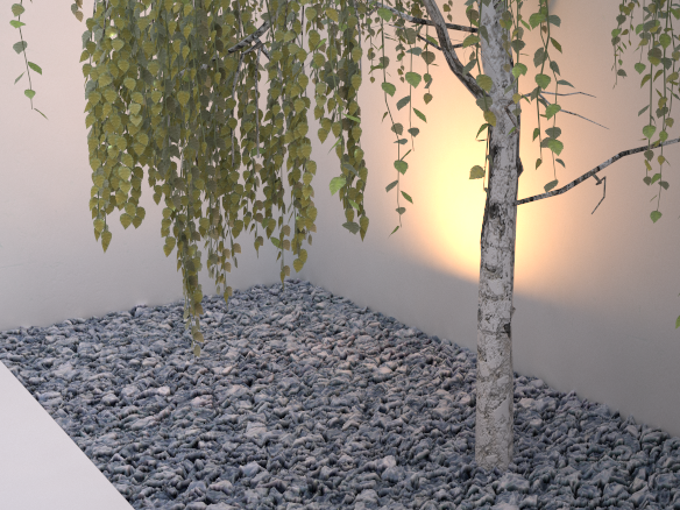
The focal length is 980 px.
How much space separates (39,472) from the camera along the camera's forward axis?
9.61 feet

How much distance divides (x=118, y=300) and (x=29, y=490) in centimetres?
191

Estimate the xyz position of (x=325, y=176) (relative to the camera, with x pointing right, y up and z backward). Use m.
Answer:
(-0.07, 0.36, -4.67)

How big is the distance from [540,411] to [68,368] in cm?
180

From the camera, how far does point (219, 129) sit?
2.00 meters

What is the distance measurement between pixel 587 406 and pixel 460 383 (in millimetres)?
518

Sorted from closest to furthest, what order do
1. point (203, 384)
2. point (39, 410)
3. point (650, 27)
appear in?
point (650, 27) < point (39, 410) < point (203, 384)

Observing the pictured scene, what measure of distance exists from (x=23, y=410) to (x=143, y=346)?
2.40 ft

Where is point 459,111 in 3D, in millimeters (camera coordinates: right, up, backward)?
(428, 528, -3652)

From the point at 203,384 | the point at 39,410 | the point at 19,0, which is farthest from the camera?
the point at 19,0

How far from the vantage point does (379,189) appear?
4250 millimetres

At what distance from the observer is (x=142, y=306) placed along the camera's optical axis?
4.70 m

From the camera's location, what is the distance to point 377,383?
3.49 meters

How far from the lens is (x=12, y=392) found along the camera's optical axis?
3606 mm

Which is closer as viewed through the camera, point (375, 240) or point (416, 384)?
point (416, 384)

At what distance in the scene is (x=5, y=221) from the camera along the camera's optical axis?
439 cm

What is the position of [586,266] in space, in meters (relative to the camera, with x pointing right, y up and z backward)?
(0.80, -0.03, -3.13)

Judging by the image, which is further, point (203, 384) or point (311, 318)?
point (311, 318)

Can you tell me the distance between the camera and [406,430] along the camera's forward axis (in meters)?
3.08

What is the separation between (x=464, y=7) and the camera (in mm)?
3544

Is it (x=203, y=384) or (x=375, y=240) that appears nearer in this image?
(x=203, y=384)

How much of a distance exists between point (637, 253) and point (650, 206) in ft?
0.52

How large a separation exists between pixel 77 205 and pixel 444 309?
1.69 m
